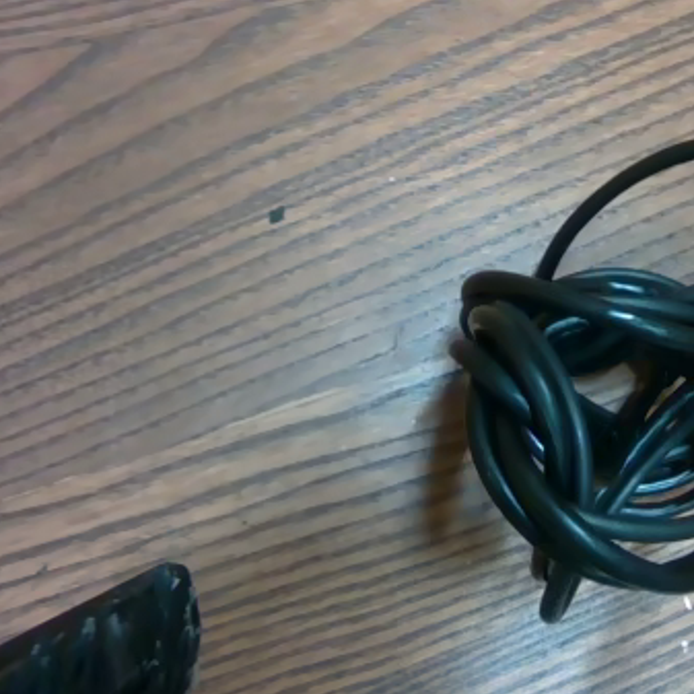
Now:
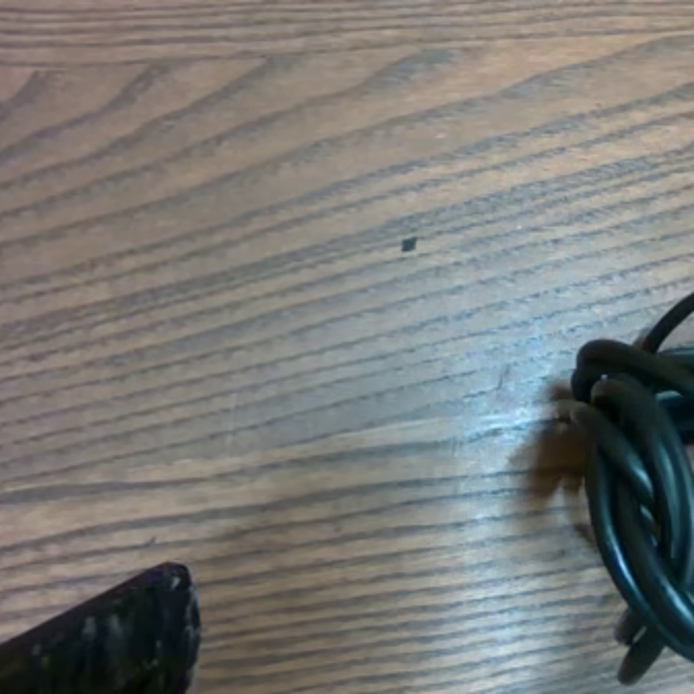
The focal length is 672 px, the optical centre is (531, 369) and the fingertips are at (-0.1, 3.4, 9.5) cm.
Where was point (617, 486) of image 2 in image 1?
[495, 416]
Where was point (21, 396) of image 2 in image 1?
out of view
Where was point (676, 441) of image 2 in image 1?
[552, 358]
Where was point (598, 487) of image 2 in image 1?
[475, 420]
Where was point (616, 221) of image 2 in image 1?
[494, 157]
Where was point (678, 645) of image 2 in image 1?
[580, 568]
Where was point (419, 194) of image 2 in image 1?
[280, 161]
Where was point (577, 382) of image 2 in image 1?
[462, 321]
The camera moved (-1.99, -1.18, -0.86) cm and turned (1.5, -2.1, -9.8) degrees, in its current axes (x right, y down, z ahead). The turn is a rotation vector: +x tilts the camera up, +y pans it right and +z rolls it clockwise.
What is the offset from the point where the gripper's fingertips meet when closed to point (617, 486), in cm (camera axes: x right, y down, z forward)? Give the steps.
Same point in image 1: (495, 416)
Lens distortion: small
With the camera's turn undone = (495, 416) rotated by (-1.5, 2.1, 9.8) degrees = (511, 429)
Disparity in x = 511 - 617 = -106 px
Pixels from centre = 511 - 531 = -20 px
Depth = (focal length · move right - pixels from centre · move ahead) / disparity = (672 · (-1.99) - (-20) · (-0.86)) / (-106) = (-1337.28 - 17.2) / (-106) = -1354.48 / (-106) = 12.8 cm
Right of the camera = (x - centre x) · depth / focal length = (617 - 531) · 12.8 / 672 = 1.6 cm
Down from the camera = (y - centre y) · depth / focal length = (486 - 369) · 12.8 / 672 = 2.2 cm
Offset = (right, down, depth) - fingertips = (1.6, 2.2, 12.8) - (-0.1, 3.4, 9.5) = (1.7, -1.2, 3.3) cm
If I closed now, would that point be between the fingertips? no
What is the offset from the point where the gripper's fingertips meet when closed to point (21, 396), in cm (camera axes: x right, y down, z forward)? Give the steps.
Same point in image 1: out of view, so can't triangulate
Depth by eye ≈ 17.1 cm
Right of the camera ≈ -13.2 cm
Down from the camera ≈ 0.7 cm
Offset = (right, down, depth) - fingertips = (-13.2, 0.7, 17.1) - (-0.1, 3.4, 9.5) = (-13.1, -2.7, 7.6) cm
If I closed now, would that point be between the fingertips? no
